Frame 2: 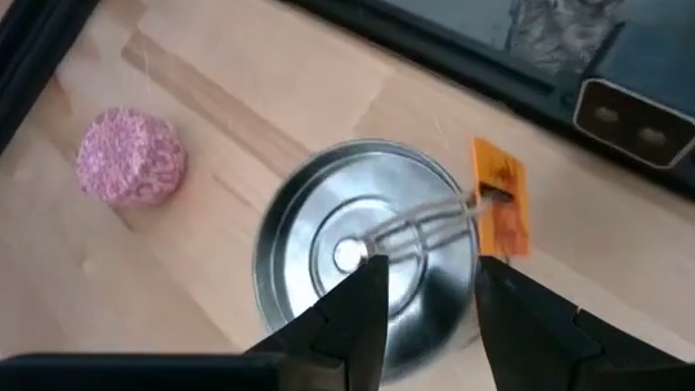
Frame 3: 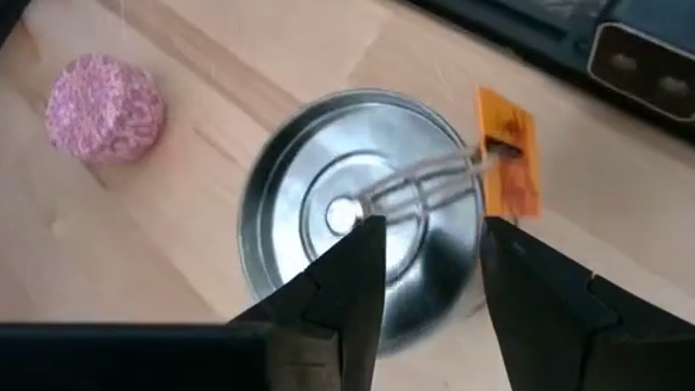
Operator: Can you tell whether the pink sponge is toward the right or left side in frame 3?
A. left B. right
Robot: A
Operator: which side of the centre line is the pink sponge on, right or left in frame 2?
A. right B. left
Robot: B
